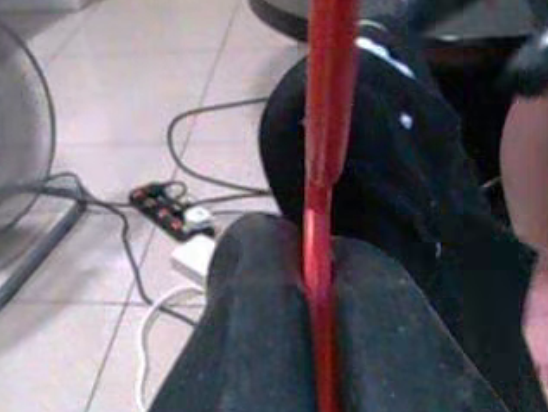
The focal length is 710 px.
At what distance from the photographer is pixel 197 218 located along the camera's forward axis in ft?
4.23

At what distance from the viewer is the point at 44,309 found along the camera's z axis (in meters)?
1.19

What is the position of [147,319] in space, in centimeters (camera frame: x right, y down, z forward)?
(-21.0, 18.7, 115.4)

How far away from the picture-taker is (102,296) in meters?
1.21

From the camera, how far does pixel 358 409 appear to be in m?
0.06

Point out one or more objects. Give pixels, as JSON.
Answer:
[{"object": "red wire", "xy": [332, 116]}]

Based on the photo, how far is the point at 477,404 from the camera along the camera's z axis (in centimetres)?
6.3

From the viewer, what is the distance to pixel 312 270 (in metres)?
0.08

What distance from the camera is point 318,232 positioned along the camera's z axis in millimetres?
80

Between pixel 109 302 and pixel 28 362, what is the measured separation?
16.5cm

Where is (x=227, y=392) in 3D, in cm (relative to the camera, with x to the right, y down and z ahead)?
(-0.4, 1.6, 6.3)

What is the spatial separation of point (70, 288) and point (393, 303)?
48.06 inches

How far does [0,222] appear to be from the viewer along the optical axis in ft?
4.12
